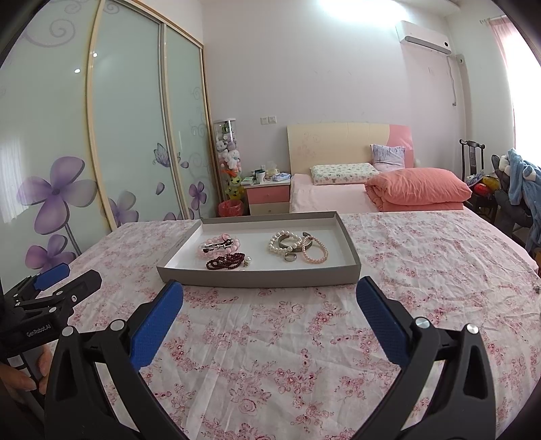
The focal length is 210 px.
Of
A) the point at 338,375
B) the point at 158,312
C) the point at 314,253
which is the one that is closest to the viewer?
the point at 158,312

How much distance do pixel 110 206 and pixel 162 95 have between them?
1.01m

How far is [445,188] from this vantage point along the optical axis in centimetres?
95.4

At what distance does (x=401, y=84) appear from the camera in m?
1.73

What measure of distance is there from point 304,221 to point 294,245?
10.8 centimetres

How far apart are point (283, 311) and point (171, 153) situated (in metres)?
1.65

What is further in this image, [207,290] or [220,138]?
[220,138]

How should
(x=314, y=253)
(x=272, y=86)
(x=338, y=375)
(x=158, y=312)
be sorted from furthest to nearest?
(x=272, y=86)
(x=314, y=253)
(x=338, y=375)
(x=158, y=312)

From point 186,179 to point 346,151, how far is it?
1672mm

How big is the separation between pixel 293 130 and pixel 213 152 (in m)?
0.97

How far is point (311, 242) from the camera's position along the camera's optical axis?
391 millimetres

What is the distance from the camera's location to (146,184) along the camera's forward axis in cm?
126.1

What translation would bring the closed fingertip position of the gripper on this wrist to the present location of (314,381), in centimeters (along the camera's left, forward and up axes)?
(-4.2, 2.7, -12.1)

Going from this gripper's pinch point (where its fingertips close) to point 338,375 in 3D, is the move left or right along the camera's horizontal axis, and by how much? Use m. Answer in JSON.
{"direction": "right", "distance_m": 0.067}

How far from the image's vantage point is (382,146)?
6.321 ft

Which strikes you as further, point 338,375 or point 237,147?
point 237,147

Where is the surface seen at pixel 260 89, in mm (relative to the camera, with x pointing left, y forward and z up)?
(111, 2021, 1462)

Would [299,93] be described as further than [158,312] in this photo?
Yes

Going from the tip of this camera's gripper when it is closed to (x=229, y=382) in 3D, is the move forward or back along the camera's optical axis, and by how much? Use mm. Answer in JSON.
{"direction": "forward", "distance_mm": 32}

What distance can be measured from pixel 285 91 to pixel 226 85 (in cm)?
69.4

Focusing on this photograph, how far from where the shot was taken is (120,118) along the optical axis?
0.93m

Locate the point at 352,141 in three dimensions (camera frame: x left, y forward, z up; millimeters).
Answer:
(-904, 2056, 853)

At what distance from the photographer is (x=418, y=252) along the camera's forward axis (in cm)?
31.6

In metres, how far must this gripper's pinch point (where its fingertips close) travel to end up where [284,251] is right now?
0.25

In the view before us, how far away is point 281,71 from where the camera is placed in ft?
6.26

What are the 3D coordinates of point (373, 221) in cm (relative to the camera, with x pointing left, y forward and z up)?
(-24.8, 45.7, -0.5)

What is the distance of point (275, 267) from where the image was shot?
343 mm
